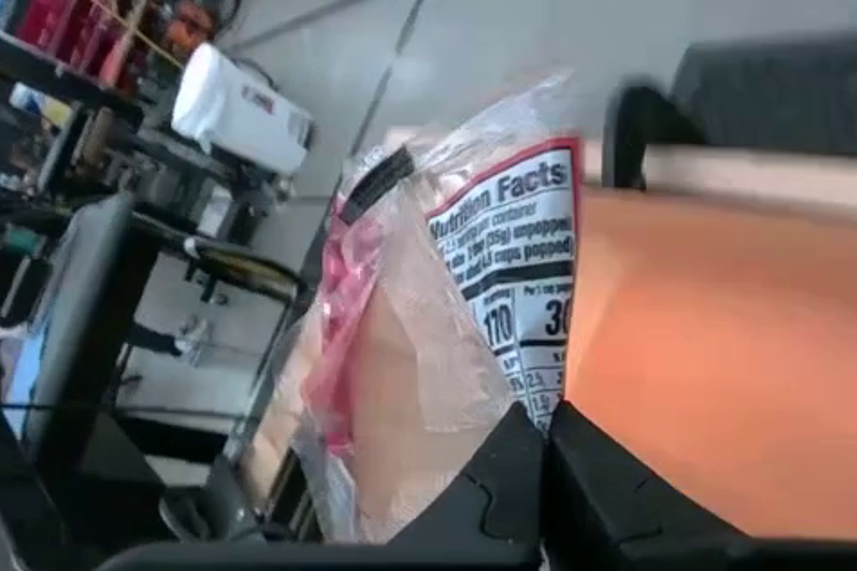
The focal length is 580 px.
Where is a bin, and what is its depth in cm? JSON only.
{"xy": [234, 116], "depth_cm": 235.9}
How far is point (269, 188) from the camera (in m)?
2.77
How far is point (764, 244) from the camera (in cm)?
23.6
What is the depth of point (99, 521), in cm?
68.0
